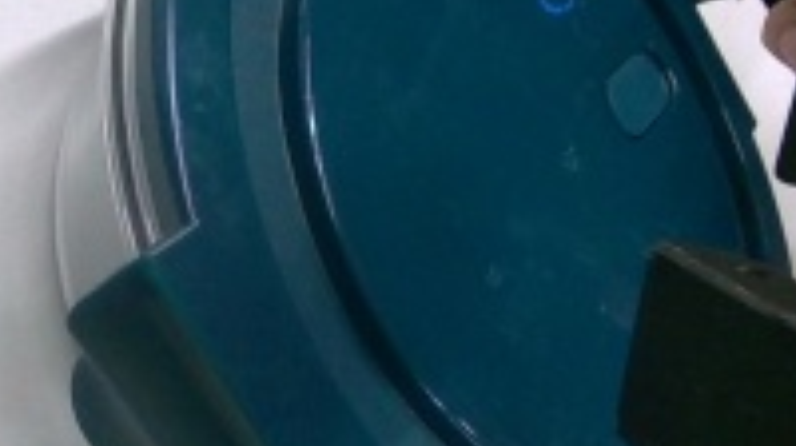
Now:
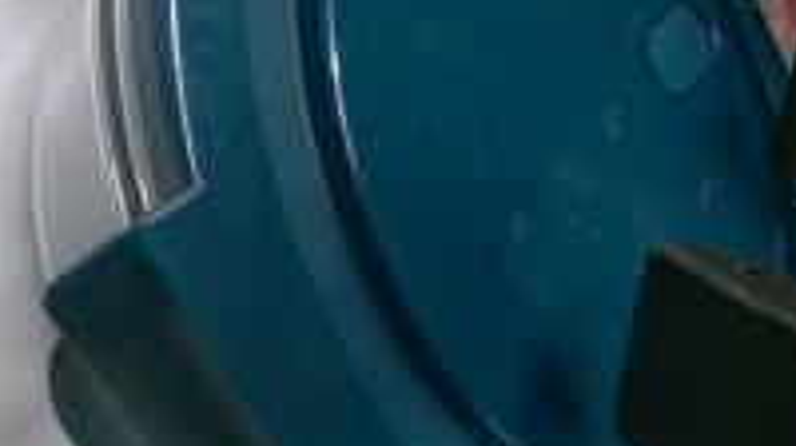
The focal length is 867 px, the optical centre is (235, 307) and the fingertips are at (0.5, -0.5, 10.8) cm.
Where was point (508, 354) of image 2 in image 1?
[475, 370]
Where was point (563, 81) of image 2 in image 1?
[524, 134]
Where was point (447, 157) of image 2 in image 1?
[416, 200]
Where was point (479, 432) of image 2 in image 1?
[450, 436]
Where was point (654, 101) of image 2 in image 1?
[612, 140]
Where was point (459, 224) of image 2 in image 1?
[428, 258]
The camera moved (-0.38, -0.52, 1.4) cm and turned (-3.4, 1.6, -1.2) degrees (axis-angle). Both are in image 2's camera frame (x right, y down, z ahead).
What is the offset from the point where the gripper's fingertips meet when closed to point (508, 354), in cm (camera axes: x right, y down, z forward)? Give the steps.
Same point in image 1: (475, 370)
Lens distortion: small
Without the rotation = (475, 370) rotated by (3.4, -1.6, 1.2) degrees = (448, 323)
Shift in x = 448 − 508 = -60 px
Pixels from centre = 448 − 235 = 213 px
Depth = (focal length × move right − pixels from centre × move ahead) ÷ shift = (867 × (-0.38) − 213 × 1.4) ÷ (-60) = (-329.46 − 298.2) ÷ (-60) = -627.66 ÷ (-60) = 10.5 cm
Right of the camera = (x − centre x) × depth ÷ focal length = (508 − 235) × 10.5 ÷ 867 = 3.3 cm
Down from the camera = (y − centre y) × depth ÷ focal length = (354 − 307) × 10.5 ÷ 867 = 0.6 cm
Offset = (right, down, depth) − fingertips = (3.3, 0.6, 10.5) − (0.5, -0.5, 10.8) = (2.8, 1.1, -0.3) cm
Between the fingers? maybe
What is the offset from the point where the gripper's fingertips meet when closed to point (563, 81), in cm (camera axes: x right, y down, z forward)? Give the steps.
Same point in image 1: (524, 134)
Lens distortion: small
Without the rotation = (524, 134) rotated by (3.4, -1.6, 1.2) degrees = (505, 88)
Shift in x = 505 − 563 = -58 px
Pixels from centre = 505 − 235 = 270 px
Depth = (focal length × move right − pixels from centre × move ahead) ÷ shift = (867 × (-0.38) − 270 × 1.4) ÷ (-58) = (-329.46 − 378) ÷ (-58) = -707.46 ÷ (-58) = 12.2 cm
Right of the camera = (x − centre x) × depth ÷ focal length = (563 − 235) × 12.2 ÷ 867 = 4.6 cm
Down from the camera = (y − centre y) × depth ÷ focal length = (81 − 307) × 12.2 ÷ 867 = -3.2 cm
Offset = (right, down, depth) − fingertips = (4.6, -3.2, 12.2) − (0.5, -0.5, 10.8) = (4.1, -2.7, 1.4) cm
Between the fingers? no
